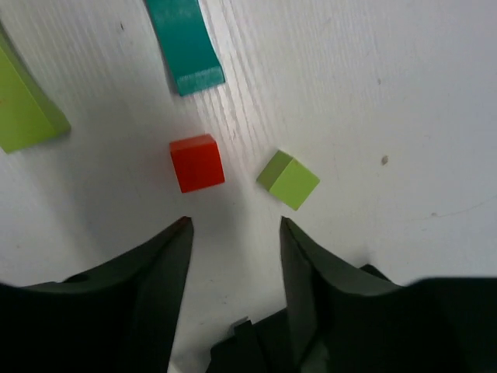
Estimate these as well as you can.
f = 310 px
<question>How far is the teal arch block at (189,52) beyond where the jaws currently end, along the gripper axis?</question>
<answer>6.8 cm</answer>
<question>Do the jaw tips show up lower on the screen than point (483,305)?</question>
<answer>no</answer>
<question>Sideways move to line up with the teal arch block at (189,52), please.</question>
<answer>left 2.4 cm</answer>
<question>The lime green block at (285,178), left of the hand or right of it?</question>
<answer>right</answer>
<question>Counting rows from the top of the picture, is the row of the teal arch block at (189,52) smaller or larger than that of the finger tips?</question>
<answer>smaller</answer>
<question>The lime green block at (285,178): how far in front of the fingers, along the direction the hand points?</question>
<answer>3.6 cm</answer>
